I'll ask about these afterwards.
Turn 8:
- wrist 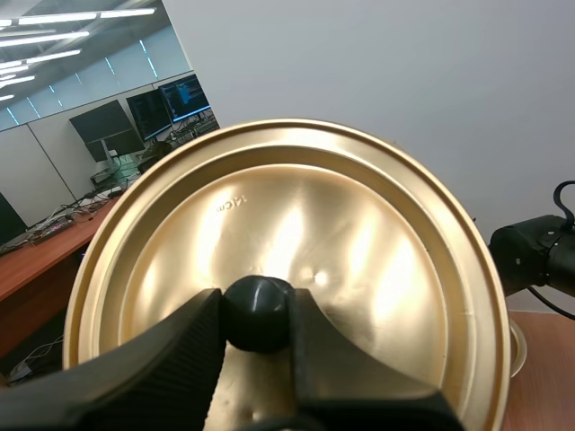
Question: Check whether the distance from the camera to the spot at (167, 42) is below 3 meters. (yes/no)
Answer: No

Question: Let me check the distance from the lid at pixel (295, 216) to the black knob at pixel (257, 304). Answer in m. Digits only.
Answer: 0.05

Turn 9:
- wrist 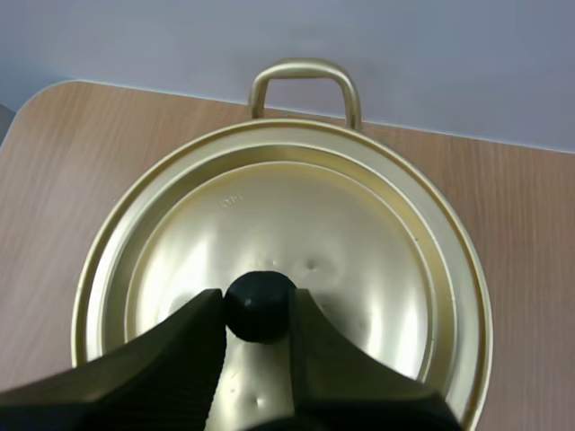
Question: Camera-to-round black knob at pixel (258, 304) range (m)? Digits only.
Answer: 0.12

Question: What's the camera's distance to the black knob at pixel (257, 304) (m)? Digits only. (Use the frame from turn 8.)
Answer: 0.12

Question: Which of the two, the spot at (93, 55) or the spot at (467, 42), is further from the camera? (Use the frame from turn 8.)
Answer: spot at (93, 55)

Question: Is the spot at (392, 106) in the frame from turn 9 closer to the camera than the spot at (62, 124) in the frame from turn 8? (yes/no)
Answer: Yes

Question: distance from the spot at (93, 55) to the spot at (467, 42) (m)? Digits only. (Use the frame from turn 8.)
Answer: 4.25

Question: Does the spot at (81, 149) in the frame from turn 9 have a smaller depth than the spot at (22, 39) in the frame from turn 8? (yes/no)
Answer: Yes

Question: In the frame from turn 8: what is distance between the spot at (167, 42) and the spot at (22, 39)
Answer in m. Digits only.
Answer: 1.33

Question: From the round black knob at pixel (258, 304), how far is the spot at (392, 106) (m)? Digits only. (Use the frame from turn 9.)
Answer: 0.16

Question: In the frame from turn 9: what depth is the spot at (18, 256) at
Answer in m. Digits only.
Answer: 0.25

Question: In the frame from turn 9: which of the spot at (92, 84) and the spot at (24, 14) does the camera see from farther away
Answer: spot at (92, 84)

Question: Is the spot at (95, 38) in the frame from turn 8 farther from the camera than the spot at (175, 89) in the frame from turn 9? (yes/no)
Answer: Yes

